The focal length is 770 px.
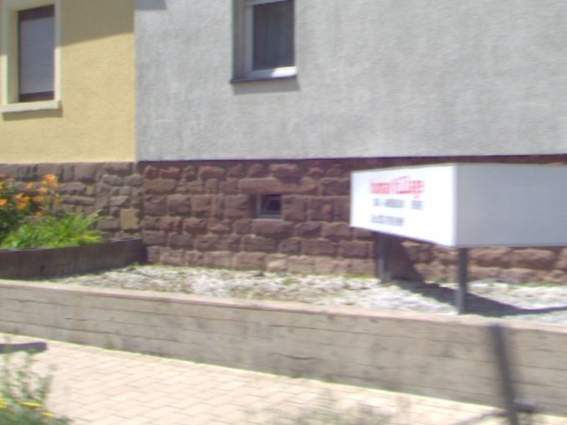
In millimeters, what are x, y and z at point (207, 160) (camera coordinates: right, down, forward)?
(-978, -643, 9907)

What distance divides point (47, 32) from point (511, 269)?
7997mm

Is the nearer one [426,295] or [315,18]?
[426,295]

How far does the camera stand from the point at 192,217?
10.1 m

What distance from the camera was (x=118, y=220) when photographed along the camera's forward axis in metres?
10.9

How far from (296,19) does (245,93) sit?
1.11 metres

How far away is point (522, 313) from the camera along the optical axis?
5.81 metres

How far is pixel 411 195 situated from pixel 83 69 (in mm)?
6403

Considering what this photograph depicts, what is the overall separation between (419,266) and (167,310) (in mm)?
3002

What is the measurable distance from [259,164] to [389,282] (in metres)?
2.32

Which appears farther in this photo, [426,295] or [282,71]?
[282,71]

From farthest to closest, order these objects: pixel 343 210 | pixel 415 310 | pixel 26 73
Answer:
pixel 26 73 → pixel 343 210 → pixel 415 310

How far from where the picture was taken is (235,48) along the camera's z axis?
9.66 m

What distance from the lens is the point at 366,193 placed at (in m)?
8.06

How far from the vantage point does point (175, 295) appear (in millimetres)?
7758

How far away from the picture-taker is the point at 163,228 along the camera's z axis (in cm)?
1039

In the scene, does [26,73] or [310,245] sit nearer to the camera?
[310,245]

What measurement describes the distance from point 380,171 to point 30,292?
3825 mm

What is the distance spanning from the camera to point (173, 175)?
10292 mm

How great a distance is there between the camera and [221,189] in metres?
9.85

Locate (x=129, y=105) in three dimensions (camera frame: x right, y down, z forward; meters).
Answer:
(-2.14, -1.43, 10.78)

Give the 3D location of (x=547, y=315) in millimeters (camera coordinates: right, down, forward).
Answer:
(1968, 741, 5619)

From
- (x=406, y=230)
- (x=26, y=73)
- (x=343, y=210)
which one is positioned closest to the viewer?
(x=406, y=230)
